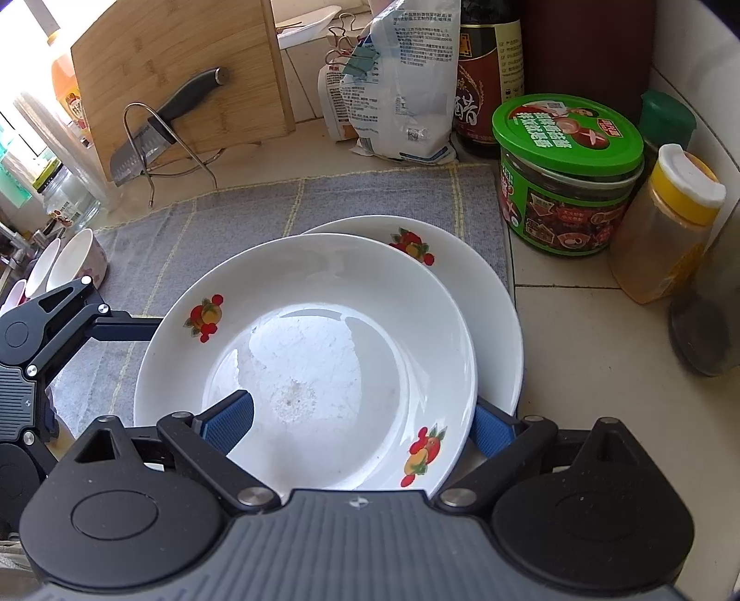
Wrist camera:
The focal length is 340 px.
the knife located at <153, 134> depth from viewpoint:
0.310 metres
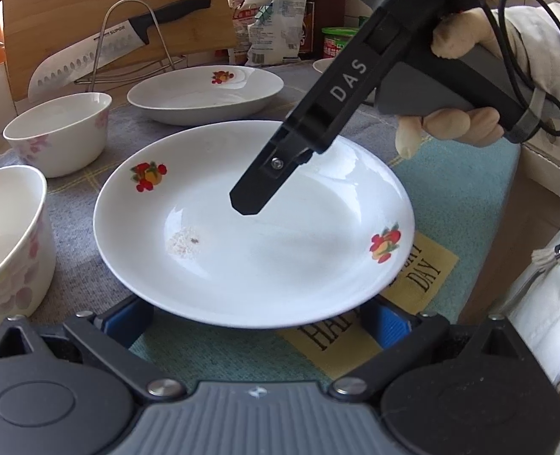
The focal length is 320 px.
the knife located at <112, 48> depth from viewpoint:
0.336 metres
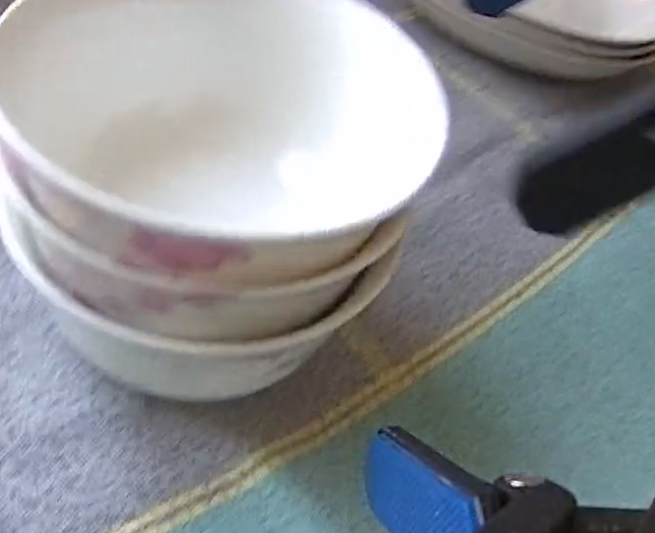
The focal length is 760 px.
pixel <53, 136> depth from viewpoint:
0.187 metres
